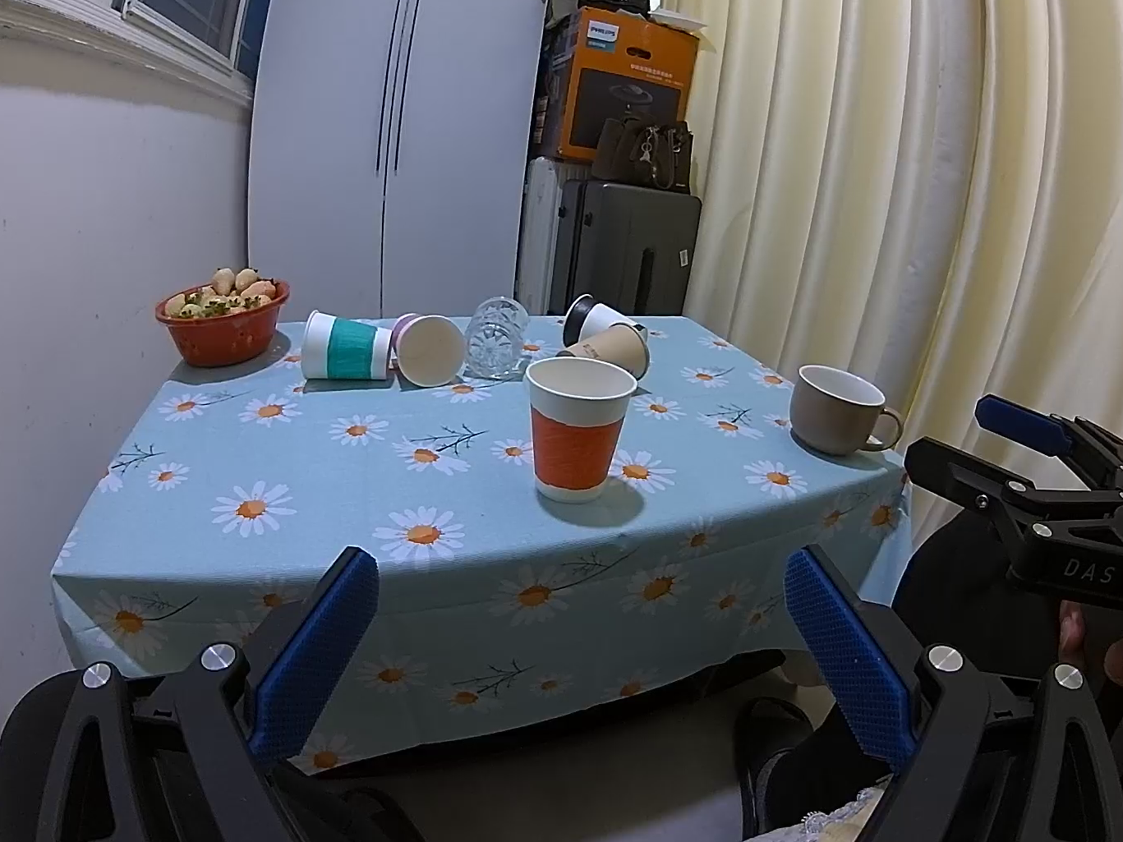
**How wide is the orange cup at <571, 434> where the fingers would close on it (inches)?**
2.4

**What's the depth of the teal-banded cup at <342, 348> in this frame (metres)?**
0.473

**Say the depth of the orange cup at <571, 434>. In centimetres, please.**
34.2

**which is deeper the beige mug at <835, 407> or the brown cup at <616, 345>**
brown cup

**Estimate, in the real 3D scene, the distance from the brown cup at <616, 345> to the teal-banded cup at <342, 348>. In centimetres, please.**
28.8

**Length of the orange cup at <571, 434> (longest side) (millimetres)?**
107

